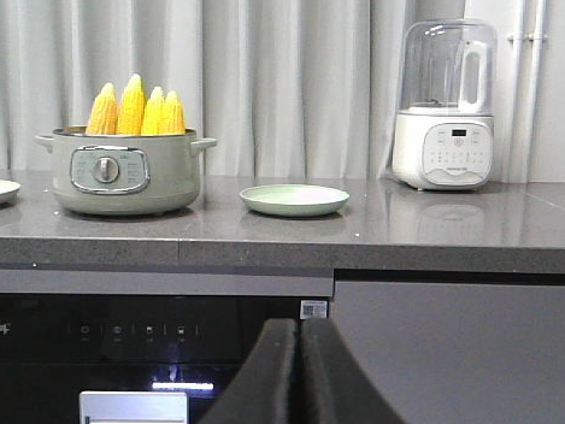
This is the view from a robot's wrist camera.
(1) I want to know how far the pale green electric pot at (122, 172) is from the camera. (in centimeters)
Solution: 93 centimeters
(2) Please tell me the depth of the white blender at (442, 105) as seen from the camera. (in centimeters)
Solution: 132 centimeters
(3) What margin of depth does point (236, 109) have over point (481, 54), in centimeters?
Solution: 19 centimeters
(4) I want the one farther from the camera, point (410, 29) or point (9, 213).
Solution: Point (410, 29)
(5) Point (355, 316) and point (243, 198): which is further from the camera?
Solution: Point (243, 198)
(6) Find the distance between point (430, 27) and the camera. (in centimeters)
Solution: 129 centimeters
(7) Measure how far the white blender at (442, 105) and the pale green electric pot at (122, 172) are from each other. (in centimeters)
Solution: 74 centimeters
